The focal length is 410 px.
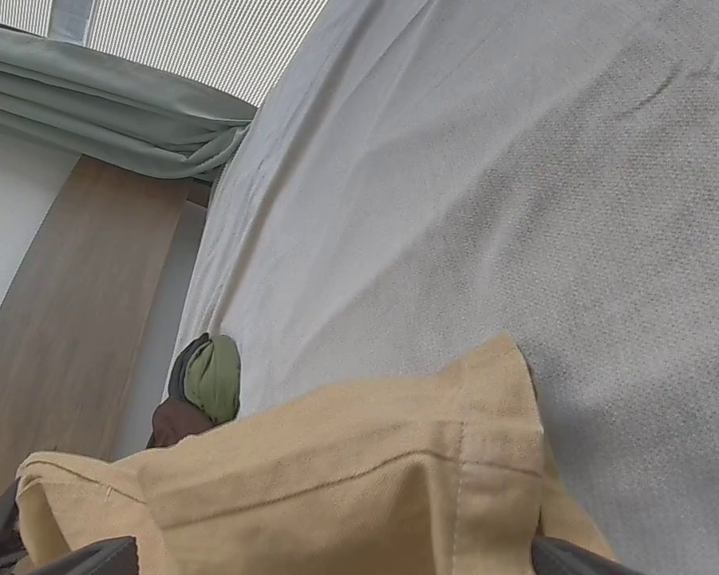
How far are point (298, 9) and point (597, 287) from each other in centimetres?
120.2

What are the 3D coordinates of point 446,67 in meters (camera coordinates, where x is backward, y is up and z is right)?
(-0.303, 0.170, 0.068)

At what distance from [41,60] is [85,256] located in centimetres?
60.4

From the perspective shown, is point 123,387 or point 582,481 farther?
point 123,387

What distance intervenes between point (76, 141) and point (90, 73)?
0.227m

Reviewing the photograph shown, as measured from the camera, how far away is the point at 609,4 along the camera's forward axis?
177mm

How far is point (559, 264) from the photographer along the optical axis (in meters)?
0.167

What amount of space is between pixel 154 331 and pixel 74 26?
37.72 inches

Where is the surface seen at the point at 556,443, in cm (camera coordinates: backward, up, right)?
(-14.1, -5.7, 7.5)

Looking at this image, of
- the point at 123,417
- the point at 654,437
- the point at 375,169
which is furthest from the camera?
the point at 123,417

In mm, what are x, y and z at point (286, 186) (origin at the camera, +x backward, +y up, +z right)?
(-571, 142, -102)

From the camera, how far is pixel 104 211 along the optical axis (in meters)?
1.134

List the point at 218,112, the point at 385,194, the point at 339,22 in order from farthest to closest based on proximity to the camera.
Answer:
the point at 218,112 > the point at 339,22 > the point at 385,194

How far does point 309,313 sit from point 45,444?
0.831 metres

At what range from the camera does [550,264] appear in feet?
0.564

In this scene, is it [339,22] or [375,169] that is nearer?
[375,169]

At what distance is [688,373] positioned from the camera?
0.359 ft

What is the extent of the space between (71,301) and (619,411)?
1.187 metres

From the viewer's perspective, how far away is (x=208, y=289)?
33.04 inches

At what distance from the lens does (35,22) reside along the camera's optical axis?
0.926 m

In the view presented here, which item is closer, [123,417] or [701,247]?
[701,247]

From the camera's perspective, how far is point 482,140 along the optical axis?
0.236 m

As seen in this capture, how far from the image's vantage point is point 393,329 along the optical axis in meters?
0.254
